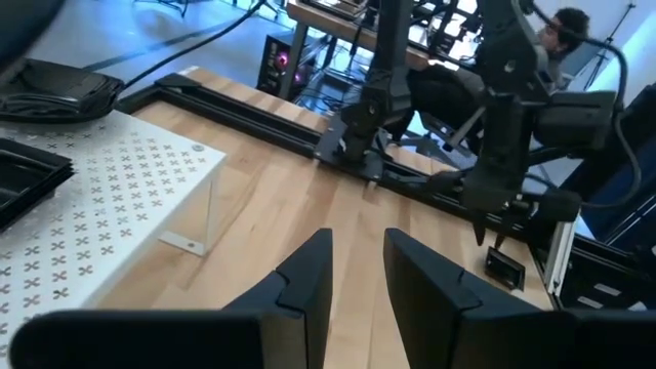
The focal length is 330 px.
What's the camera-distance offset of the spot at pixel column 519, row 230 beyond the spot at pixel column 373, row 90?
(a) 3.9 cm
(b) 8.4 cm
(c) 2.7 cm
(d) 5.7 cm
b
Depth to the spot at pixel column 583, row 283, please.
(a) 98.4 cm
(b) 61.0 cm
b
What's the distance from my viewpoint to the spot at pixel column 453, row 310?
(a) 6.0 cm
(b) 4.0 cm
a
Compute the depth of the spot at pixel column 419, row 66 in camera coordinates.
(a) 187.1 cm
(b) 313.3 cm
a
